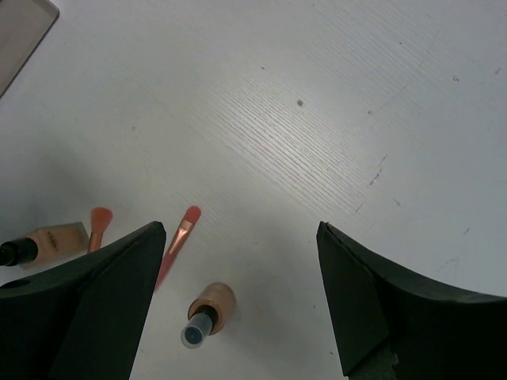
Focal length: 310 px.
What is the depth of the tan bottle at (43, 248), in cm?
29.2
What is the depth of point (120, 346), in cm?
10.0
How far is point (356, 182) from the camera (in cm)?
32.4
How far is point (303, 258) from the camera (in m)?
0.330
